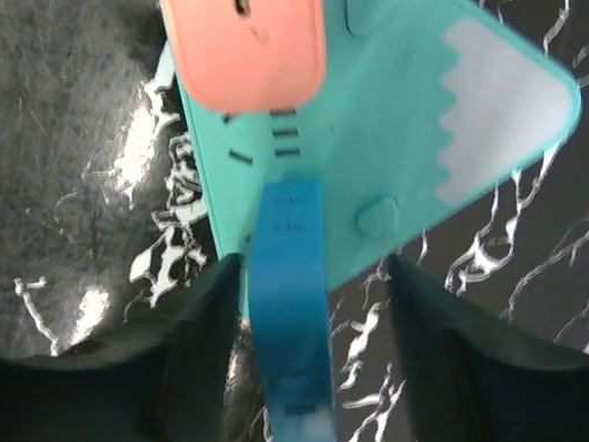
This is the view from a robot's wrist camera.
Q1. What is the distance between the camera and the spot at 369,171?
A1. The depth is 13.4 centimeters.

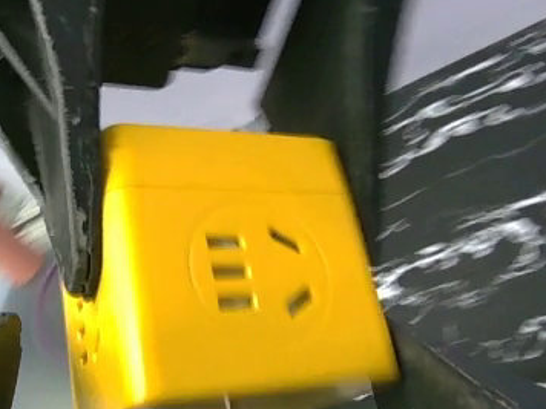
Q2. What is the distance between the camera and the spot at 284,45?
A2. The depth is 17.9 centimeters.

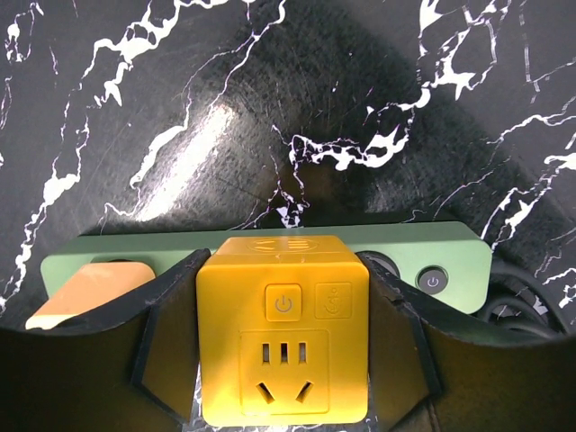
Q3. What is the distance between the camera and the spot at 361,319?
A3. The depth is 8.2 centimeters.

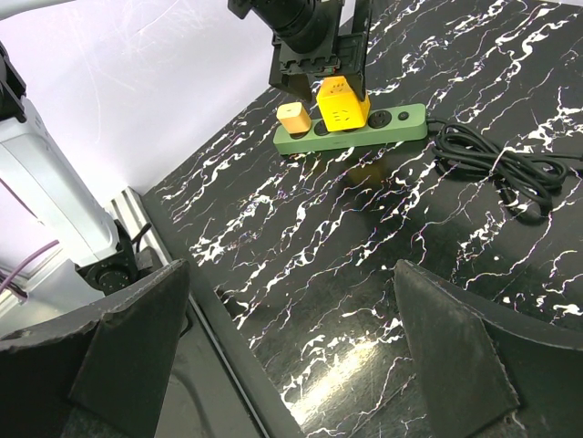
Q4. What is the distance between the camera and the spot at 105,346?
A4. The depth is 8.5 centimeters.

